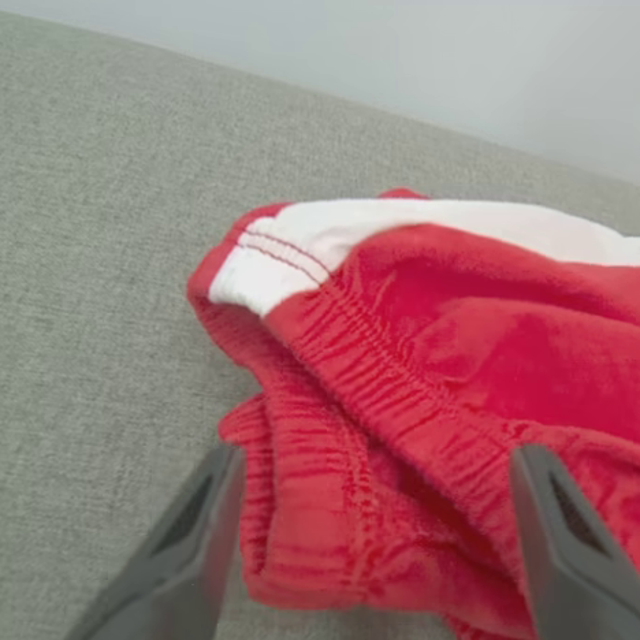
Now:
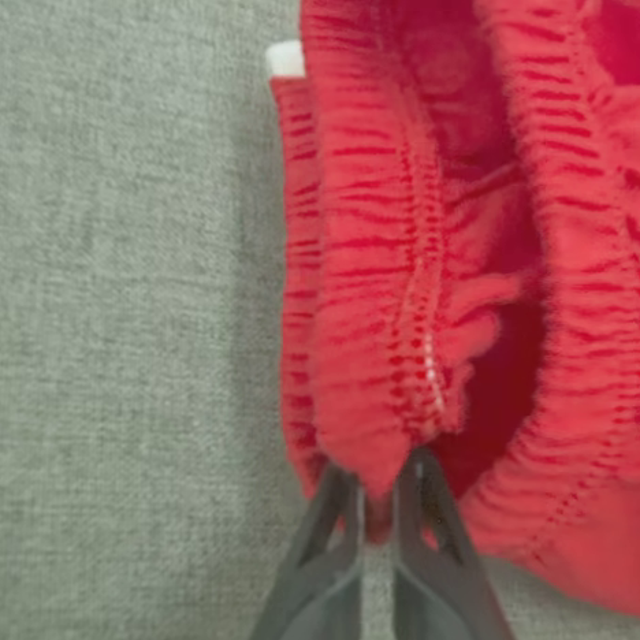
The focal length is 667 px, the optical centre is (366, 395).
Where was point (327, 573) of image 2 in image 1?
moved
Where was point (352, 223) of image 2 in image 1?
moved
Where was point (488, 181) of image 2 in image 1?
moved
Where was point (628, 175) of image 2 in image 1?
moved
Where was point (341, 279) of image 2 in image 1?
moved
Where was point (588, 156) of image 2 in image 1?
moved
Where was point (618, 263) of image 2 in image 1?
moved
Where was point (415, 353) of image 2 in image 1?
moved
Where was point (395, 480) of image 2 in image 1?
moved
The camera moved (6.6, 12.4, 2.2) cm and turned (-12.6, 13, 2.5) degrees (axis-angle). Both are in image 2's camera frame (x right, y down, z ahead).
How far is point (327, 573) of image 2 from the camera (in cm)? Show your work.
Match in image 1: it moved, so can't triangulate
Depth ≈ 7.3 cm
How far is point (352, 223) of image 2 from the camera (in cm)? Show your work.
Match in image 1: it moved, so can't triangulate
Depth ≈ 9.1 cm
